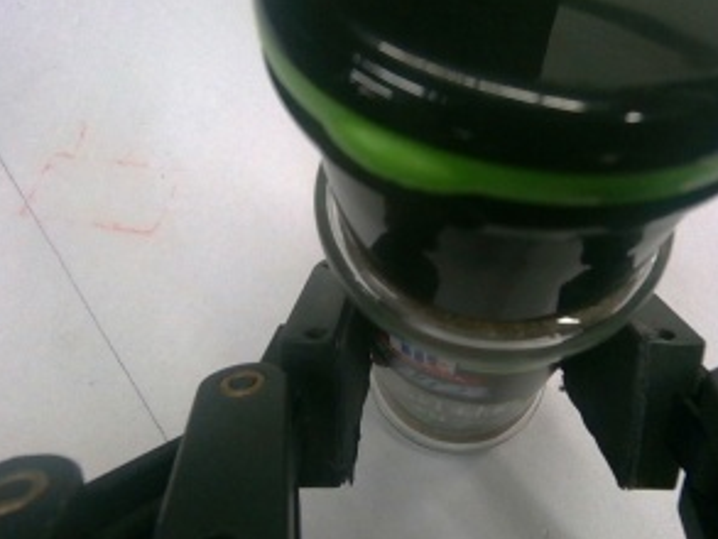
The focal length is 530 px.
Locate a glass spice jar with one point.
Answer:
(457, 385)

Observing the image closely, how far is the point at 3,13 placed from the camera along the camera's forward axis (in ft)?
0.68

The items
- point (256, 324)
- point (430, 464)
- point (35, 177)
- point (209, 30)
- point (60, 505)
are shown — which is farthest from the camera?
point (209, 30)

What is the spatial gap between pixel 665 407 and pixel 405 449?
6.5 centimetres

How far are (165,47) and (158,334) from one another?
0.349ft

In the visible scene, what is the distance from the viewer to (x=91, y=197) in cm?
16.4

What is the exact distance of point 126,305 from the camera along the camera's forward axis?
14.7 centimetres

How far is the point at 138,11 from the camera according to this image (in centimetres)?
20.1

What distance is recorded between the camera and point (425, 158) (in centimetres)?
3.8

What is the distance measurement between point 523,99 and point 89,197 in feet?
0.52

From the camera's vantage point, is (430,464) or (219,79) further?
(219,79)

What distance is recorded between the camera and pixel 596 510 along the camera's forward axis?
0.365ft

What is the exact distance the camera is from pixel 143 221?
0.16 metres

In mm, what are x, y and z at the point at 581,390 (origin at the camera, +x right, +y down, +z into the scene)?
(38, 21, 88)

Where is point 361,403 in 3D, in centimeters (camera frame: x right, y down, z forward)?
(0.1, 2.2, 8.6)

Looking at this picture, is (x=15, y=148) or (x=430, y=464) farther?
(x=15, y=148)

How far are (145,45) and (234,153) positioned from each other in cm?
6.1

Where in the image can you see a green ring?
(537,180)

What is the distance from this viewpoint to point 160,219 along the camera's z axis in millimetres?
158
